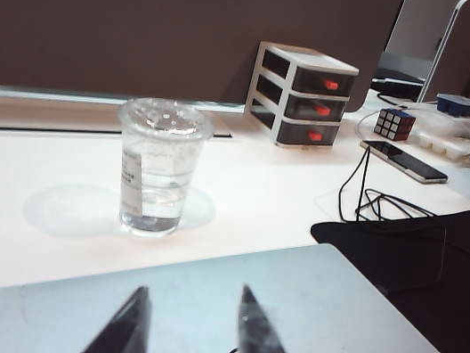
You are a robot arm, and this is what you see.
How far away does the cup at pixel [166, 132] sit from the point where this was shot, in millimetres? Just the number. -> 365
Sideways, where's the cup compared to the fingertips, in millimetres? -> left by 55
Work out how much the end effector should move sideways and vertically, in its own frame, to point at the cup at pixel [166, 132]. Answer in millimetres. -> left by 55, down by 91
